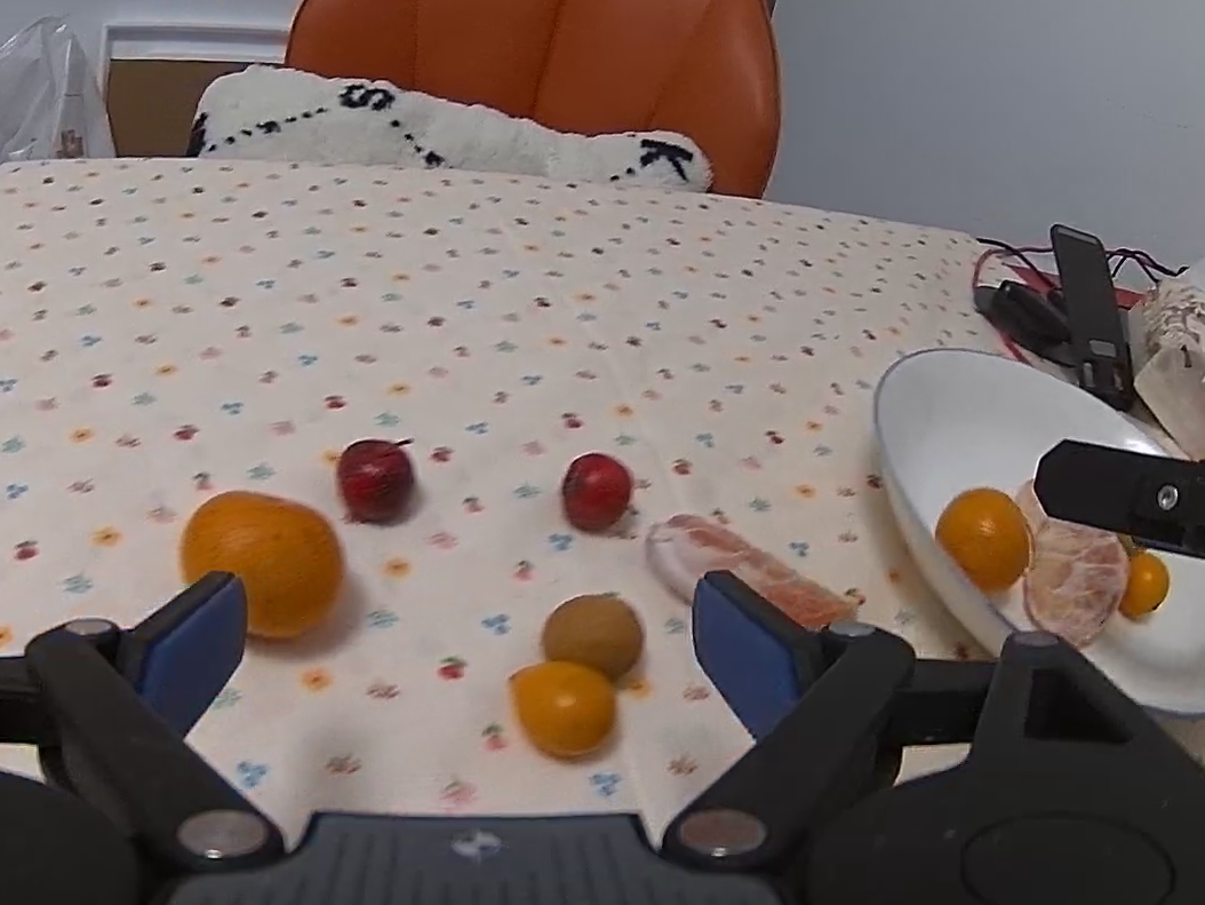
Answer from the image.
### Tell me the width of the red fruit at column 599, row 487 in the real world.
approx. 23 mm

### Looking at this photo, is the red fruit at column 599, row 487 or the white plate at column 962, row 420 farther from where the picture was taken?
the white plate

### What distance is the smaller orange at column 561, row 699 from the camera at?
approx. 202 mm

### If you measured straight from the red fruit at column 599, row 487 to the smaller orange at column 561, row 699 with a ruler, what would you get?
approx. 82 mm

